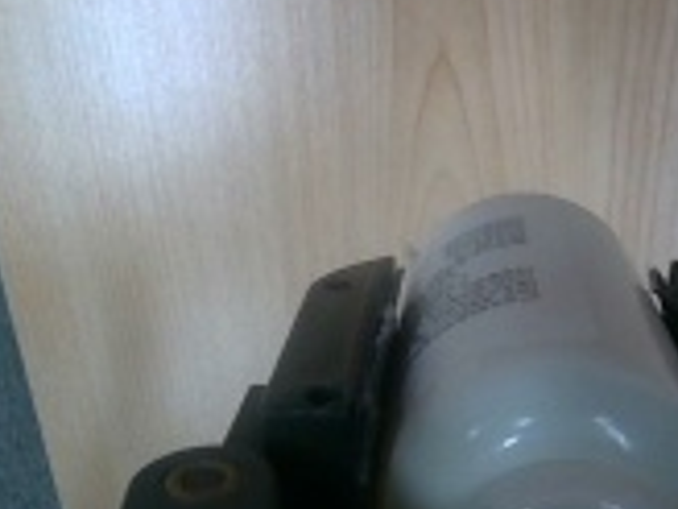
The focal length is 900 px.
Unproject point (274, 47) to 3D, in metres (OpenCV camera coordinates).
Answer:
(-0.015, -0.052, 0.234)

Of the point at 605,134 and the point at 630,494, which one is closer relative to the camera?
the point at 630,494

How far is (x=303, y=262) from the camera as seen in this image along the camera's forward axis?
256 mm

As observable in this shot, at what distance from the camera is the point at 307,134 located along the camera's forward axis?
242mm

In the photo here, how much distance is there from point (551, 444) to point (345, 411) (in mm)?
17

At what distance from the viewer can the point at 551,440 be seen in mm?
71

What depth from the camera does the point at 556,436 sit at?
7.1cm

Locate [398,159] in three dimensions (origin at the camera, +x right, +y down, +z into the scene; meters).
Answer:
(0.017, -0.025, 0.243)

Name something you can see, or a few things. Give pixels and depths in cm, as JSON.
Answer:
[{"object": "white bottle", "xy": [556, 424], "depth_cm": 7.1}]

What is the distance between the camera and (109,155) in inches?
9.76

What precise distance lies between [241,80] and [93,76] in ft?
0.12

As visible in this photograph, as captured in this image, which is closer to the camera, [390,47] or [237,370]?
[390,47]

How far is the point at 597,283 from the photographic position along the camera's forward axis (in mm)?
88

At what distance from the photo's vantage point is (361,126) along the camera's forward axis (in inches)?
9.45

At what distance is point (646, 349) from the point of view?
79mm

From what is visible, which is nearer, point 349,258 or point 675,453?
point 675,453

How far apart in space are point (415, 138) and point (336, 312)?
0.15 metres

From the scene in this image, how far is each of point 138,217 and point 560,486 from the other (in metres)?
0.20
